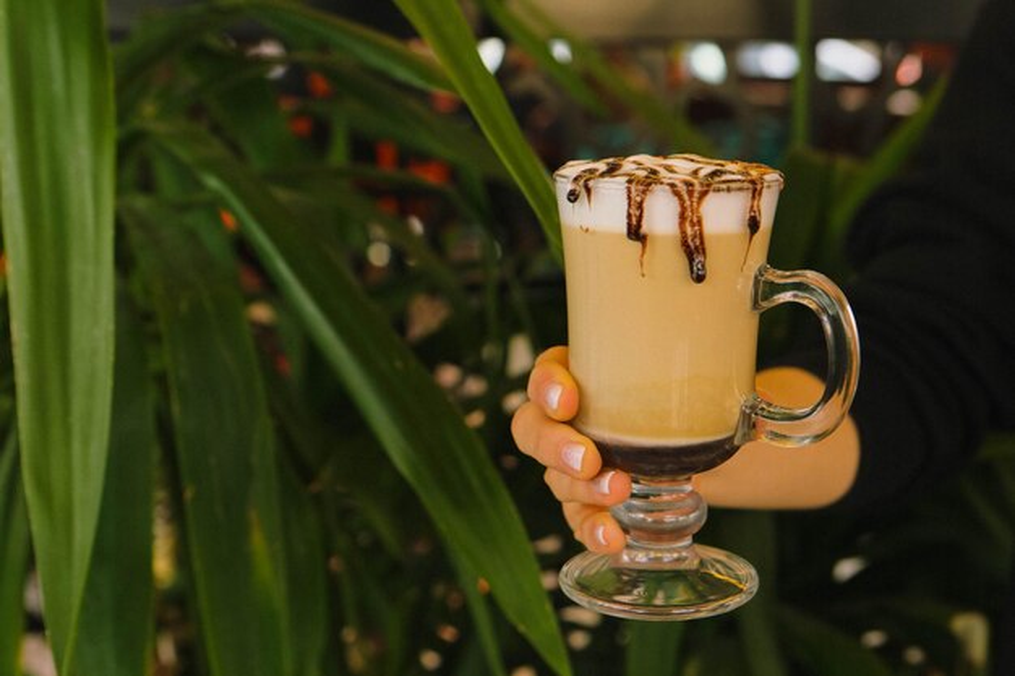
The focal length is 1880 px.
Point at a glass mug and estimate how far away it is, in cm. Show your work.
Position in the image: (678, 360)
Endpoints: (675, 616), (685, 156)
Apparent size = √((685 − 675)² + (616 − 156)²) = 460 px
Actual size ≈ 15.0 cm
Depth = focal length × actual size / apparent size = 1880 × 15.0 / 460 = 61.3 cm
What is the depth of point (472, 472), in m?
0.658
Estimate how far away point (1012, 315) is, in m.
0.875
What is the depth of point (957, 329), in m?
0.854
